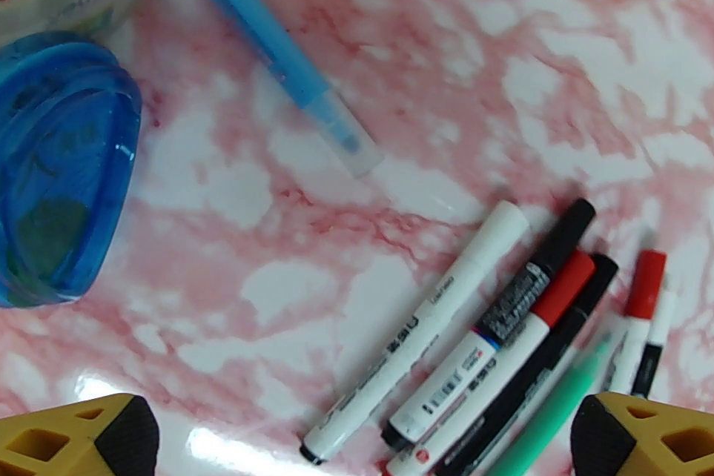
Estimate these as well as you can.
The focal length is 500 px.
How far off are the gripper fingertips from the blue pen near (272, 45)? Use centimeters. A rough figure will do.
Around 14 centimeters.
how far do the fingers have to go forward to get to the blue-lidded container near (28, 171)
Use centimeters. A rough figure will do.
Around 5 centimeters.
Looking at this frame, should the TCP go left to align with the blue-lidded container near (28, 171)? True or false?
True.
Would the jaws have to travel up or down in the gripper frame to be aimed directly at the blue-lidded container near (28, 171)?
Up.
